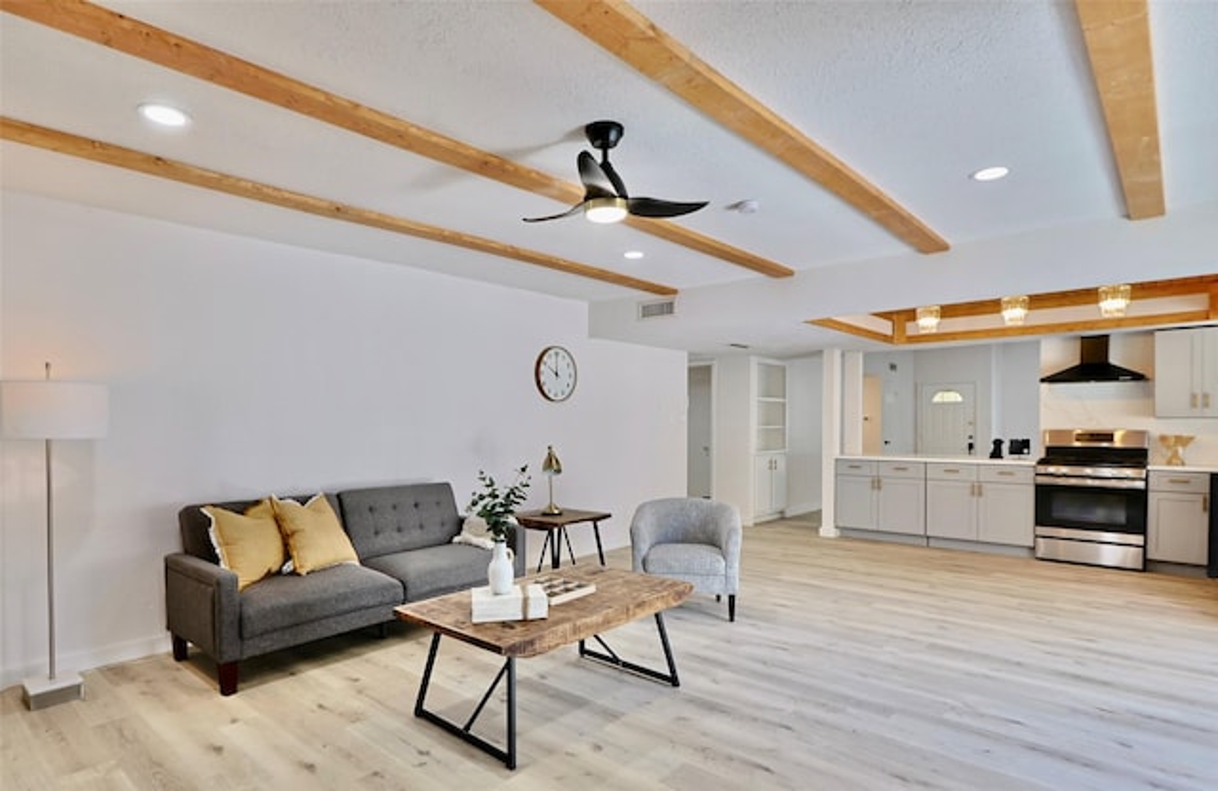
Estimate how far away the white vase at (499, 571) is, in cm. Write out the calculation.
Opposite edges: (501, 541), (500, 595)
Actual size ~ 24.0 cm
Apparent size = sqrt((501 - 500)**2 + (595 - 541)**2) = 54 px
Focal length ~ 660 px
Distance = focal length * actual size / apparent size = 660 * 24.0 / 54 = 293.3 cm
